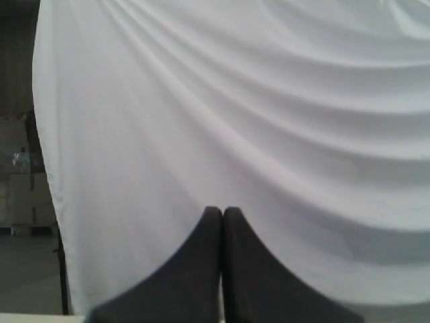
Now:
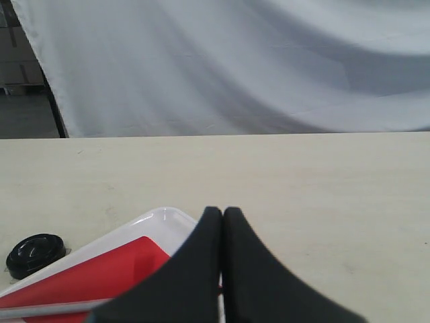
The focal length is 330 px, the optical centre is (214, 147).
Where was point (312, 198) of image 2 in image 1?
out of view
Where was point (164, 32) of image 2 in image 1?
[176, 201]
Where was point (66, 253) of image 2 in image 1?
out of view
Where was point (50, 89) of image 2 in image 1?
[62, 248]
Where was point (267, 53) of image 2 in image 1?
[269, 223]
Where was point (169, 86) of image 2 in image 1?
hidden
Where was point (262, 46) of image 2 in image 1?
[264, 217]
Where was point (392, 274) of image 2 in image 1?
out of view
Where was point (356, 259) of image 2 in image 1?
out of view
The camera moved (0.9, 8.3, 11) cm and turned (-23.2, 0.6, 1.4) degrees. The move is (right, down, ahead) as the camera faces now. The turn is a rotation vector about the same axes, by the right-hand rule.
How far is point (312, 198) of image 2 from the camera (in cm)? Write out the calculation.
Match in image 1: out of view, so can't triangulate
Depth ≈ 48.7 cm
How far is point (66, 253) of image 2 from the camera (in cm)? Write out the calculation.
Match in image 1: out of view, so can't triangulate
Depth ≈ 42.3 cm
